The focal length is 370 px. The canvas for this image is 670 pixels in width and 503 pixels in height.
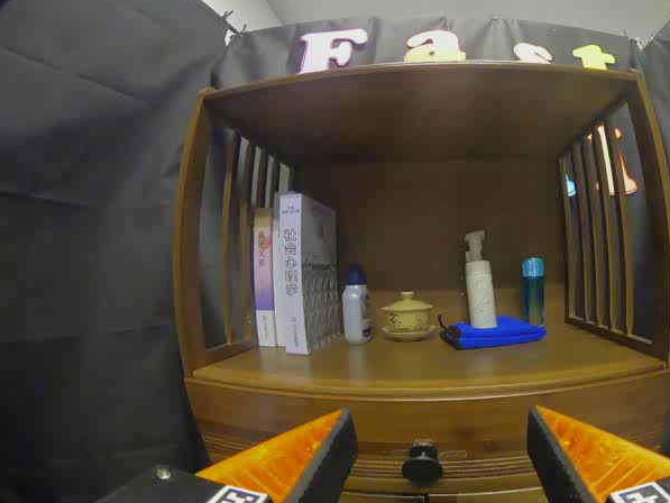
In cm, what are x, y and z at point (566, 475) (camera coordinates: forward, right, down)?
(7.3, 6.2, 7.8)

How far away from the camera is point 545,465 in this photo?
0.093 metres

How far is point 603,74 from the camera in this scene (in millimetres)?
301

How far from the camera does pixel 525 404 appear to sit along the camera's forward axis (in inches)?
10.95

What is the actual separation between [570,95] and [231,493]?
53.4 cm

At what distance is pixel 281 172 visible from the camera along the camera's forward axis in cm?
68.8

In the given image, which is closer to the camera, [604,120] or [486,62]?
[486,62]

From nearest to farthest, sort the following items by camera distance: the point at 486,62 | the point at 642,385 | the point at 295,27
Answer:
the point at 642,385
the point at 486,62
the point at 295,27

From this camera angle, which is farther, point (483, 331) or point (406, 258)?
point (406, 258)

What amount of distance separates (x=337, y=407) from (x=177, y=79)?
1324mm

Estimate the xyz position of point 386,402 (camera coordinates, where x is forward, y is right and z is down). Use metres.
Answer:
(0.313, 0.040, 0.160)

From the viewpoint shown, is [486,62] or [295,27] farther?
[295,27]

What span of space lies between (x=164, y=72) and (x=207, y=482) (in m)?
1.385

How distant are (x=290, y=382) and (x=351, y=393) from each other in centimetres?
7.5

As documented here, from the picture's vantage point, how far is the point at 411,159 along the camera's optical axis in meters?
0.675

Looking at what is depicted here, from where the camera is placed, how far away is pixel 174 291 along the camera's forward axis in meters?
0.394

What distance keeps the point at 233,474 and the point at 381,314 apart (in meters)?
0.582

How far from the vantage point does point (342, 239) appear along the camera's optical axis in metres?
0.709

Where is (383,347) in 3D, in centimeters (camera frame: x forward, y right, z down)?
(51.5, 6.5, 15.9)

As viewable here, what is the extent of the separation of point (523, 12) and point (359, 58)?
1.128 m

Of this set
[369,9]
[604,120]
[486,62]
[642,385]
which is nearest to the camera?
[642,385]

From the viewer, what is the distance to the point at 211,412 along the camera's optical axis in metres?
0.363

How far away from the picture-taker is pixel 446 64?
0.357 metres
